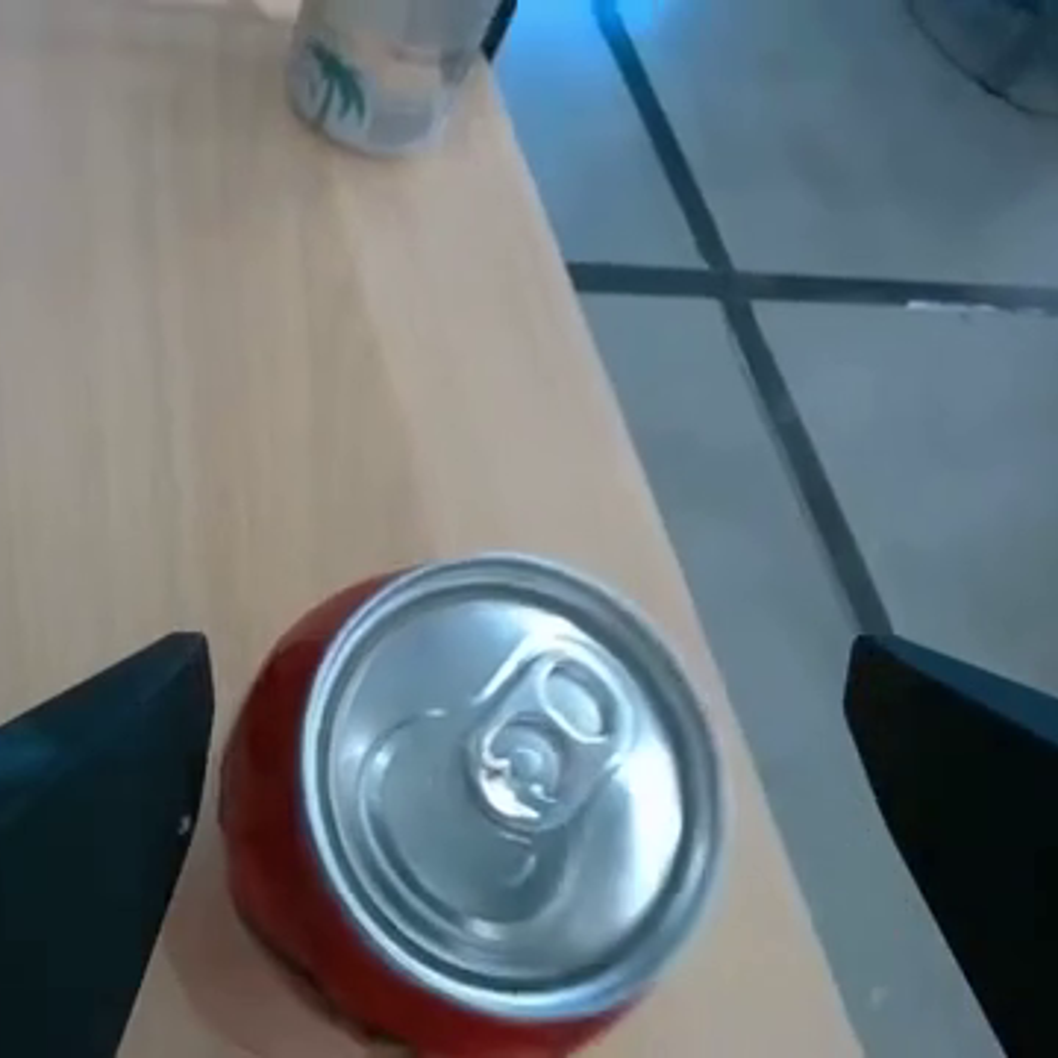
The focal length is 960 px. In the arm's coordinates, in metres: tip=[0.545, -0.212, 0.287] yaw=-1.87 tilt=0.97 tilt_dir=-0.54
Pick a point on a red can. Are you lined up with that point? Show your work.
Red can: pixel (486, 809)
Going straight down, the gripper lands at: (471, 762)
Gap right in the image ≈ 0.003 m
Gap up in the image ≈ -0.005 m
Image right, in the arm's axes = (cos(yaw), sin(yaw)) = (cos(-1.87), sin(-1.87)) = (-0.295, -0.956)
Image up, in the arm's axes = (-sin(yaw), cos(yaw)) = (0.956, -0.295)
Move = gap right × image right + gap up × image up = 0.003 × (-0.295, -0.956) + (-0.005) × (0.956, -0.295) = (-0.006, -0.001) m
New position = tip + move = (0.545, -0.212) + (-0.006, -0.001) = (0.539, -0.213) m
Distance to move = √((-0.006)² + (-0.001)²) = 0.006 m
Lined up (within 0.02 m)? 0.006 < 0.02, so yes
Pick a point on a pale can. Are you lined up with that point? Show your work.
Pale can: pixel (383, 69)
Going straight down, the gripper lands at: (471, 762)
Gap right in the image ≈ -0.012 m
Gap up in the image ≈ 0.225 m
Image right, in the arm's axes = (cos(yaw), sin(yaw)) = (cos(-1.87), sin(-1.87)) = (-0.295, -0.956)
Image up, in the arm's axes = (-sin(yaw), cos(yaw)) = (0.956, -0.295)
Move = gap right × image right + gap up × image up = -0.012 × (-0.295, -0.956) + 0.225 × (0.956, -0.295) = (0.219, -0.055) m
New position = tip + move = (0.545, -0.212) + (0.219, -0.055) = (0.764, -0.267) m
Distance to move = √(0.219² + (-0.055)²) = 0.226 m
Lined up (within 0.02 m)? 0.226 ≥ 0.02, so no
